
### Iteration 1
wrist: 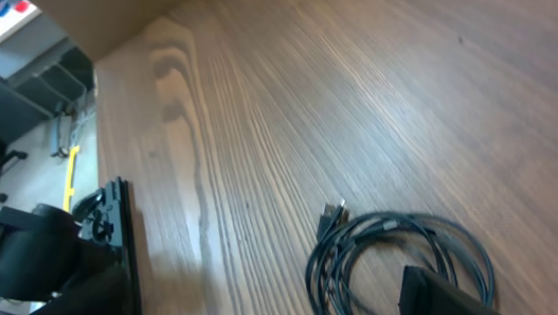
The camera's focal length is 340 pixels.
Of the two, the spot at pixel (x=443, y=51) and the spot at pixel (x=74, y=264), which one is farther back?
spot at pixel (x=443, y=51)


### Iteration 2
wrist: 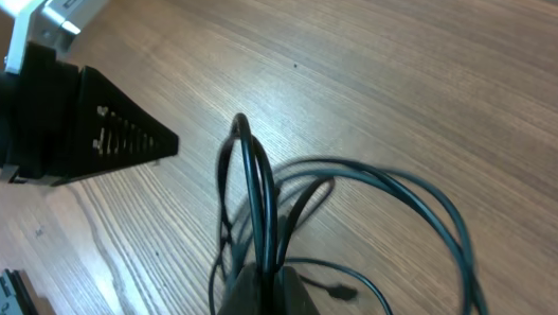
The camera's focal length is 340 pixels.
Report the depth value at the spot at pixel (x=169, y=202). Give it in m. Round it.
0.46


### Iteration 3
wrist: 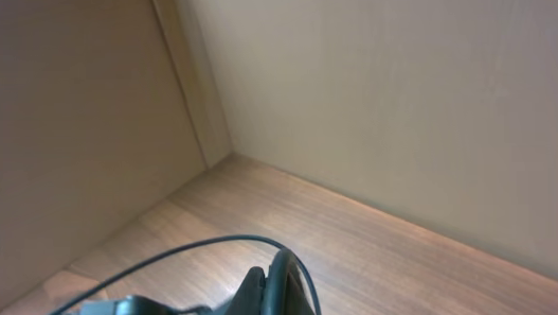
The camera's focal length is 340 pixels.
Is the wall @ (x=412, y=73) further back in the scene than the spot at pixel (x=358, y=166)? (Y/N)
N

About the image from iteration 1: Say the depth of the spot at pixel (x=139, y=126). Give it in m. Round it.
0.58

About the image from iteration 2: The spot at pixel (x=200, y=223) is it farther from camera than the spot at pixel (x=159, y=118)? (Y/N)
N

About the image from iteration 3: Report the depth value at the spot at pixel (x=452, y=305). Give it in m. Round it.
0.61

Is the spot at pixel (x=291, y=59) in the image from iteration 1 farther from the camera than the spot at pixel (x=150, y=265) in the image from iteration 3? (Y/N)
N

